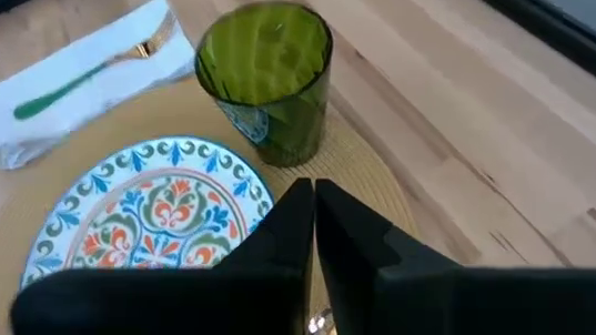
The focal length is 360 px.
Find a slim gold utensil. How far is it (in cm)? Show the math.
Position in the image: (148, 47)
Opposite edges: (23, 119), (174, 24)
Size in pixels = sqrt((174 - 23)^2 + (119 - 24)^2) = 178 px
Real size ≈ 18.8 cm
Depth = focal length * real size / size in pixels = 360 * 18.8 / 178 = 38.0 cm
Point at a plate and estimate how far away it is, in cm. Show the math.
Position in the image: (165, 206)
Opposite edges: (48, 217), (270, 192)
Size in pixels = sqrt((270 - 48)^2 + (217 - 192)^2) = 223 px
Real size ≈ 19.2 cm
Depth = focal length * real size / size in pixels = 360 * 19.2 / 223 = 31.0 cm
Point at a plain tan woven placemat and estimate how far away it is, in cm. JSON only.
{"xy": [175, 109], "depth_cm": 35.9}
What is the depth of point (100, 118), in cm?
36.4
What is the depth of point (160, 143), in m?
0.33
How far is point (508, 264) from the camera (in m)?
0.25
